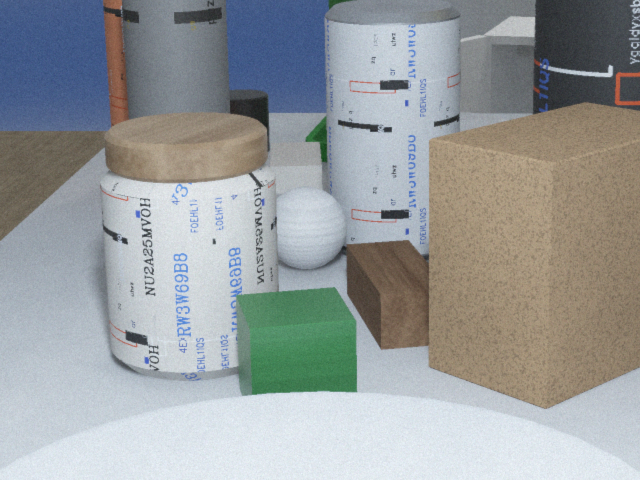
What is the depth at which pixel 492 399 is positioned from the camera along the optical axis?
528mm

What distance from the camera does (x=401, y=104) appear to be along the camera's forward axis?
665mm

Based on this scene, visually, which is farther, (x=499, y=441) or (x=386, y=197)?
(x=386, y=197)

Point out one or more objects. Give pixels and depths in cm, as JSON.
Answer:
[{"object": "jar", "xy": [186, 239], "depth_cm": 52.9}]

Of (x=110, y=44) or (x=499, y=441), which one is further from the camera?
(x=110, y=44)

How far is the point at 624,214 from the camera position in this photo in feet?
1.726

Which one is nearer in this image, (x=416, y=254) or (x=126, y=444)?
(x=126, y=444)

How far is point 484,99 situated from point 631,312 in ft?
4.938

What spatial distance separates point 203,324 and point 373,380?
0.228 ft

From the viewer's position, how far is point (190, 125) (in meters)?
0.555

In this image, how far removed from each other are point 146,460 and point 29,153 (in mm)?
4701

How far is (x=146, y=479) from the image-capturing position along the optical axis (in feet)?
1.453

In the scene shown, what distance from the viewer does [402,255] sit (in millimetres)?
623

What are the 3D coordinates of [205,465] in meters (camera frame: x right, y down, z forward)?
(-0.037, 0.072, 0.453)

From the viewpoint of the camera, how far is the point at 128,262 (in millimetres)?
539

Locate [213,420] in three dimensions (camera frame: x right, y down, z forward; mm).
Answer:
(-35, 60, 468)

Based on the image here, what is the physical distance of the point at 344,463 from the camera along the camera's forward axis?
45.6cm

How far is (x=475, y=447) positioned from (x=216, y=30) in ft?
1.085
